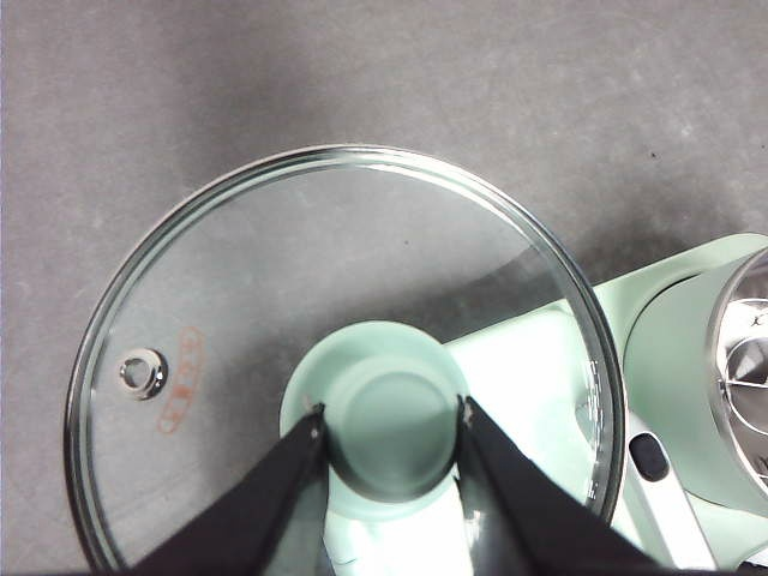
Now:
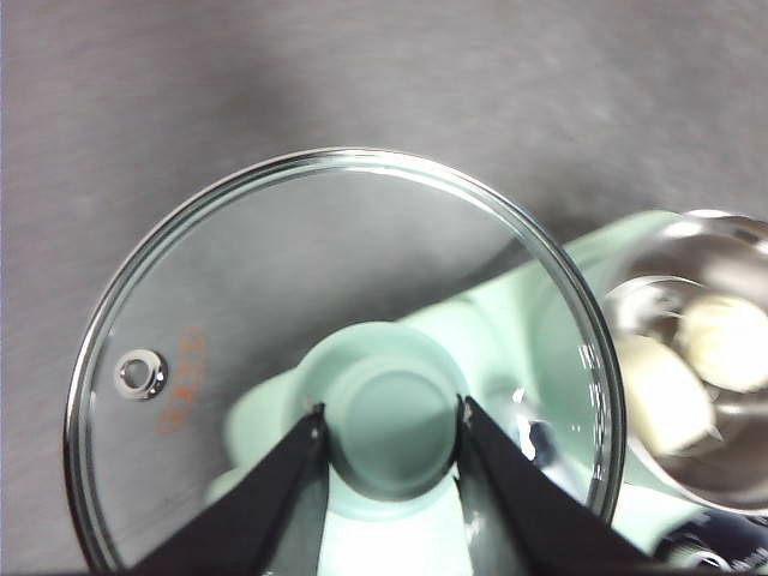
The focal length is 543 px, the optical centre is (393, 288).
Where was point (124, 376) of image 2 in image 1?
moved
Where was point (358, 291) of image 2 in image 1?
[441, 293]
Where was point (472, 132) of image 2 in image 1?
[558, 143]
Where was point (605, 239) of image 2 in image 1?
[696, 257]
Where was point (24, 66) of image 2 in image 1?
[129, 55]
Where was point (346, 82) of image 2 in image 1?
[436, 88]
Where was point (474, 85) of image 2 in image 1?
[562, 97]
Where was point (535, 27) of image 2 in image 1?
[624, 43]
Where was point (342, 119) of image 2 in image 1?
[431, 124]
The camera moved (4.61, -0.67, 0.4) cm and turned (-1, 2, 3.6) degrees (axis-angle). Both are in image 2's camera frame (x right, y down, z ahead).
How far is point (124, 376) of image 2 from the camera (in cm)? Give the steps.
In image 1: it moved, so can't triangulate
Estimated depth ≈ 15.6 cm
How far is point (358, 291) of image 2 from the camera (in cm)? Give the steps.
In image 1: (441, 293)
Lens distortion: small
Corrected for the turn = (441, 293) rotated by (1, -2, -3.6) degrees = (422, 281)
Parallax in x = 422 − 358 = 64 px
Pixels from centre = 422 − 393 = 29 px
Depth = (focal length × move right − pixels from centre × move ahead) / parallax = (543 × 4.61 − 29 × 0.4) / 64 = (2503.23 − 11.6) / 64 = 2491.63 / 64 = 38.9 cm
